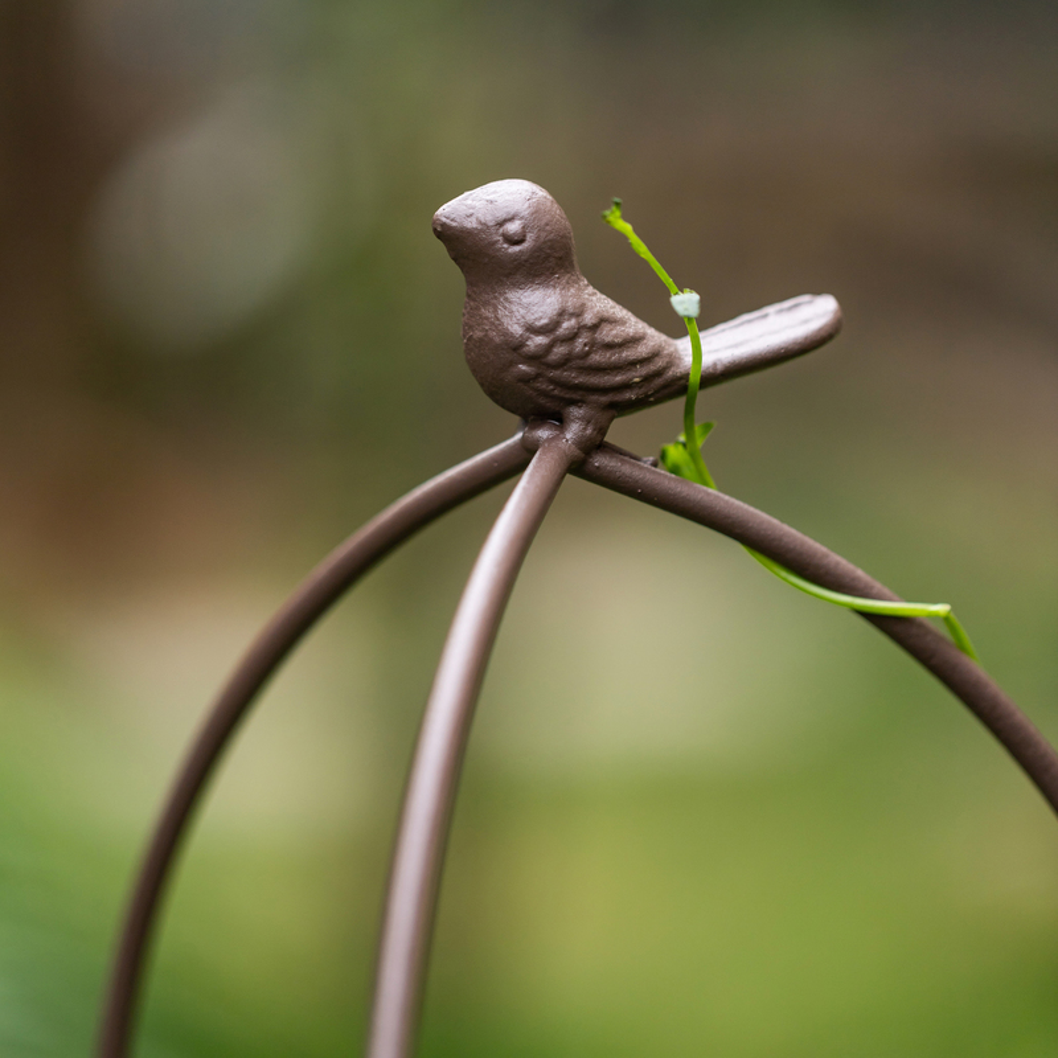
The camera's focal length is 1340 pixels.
What length does the metal bird figurine at x=581, y=323 have?
Answer: 7.3 centimetres
What is the direct line distance between the green vine at x=698, y=472 and the metal bird figurine at x=581, y=323?
Answer: 4.2 centimetres
